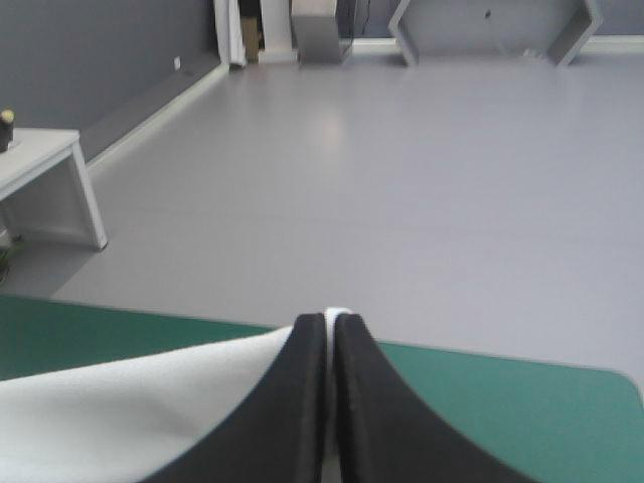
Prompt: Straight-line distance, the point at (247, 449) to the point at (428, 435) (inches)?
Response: 1.0 inches.

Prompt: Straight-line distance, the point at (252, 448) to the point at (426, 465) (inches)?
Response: 0.9 inches.

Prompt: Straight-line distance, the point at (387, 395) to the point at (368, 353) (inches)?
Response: 0.6 inches.

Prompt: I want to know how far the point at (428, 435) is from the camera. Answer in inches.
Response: 2.8 inches.

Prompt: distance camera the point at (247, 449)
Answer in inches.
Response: 2.6 inches.

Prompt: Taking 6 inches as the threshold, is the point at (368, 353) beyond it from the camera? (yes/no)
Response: No.

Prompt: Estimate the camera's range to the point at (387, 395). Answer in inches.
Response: 3.3 inches.

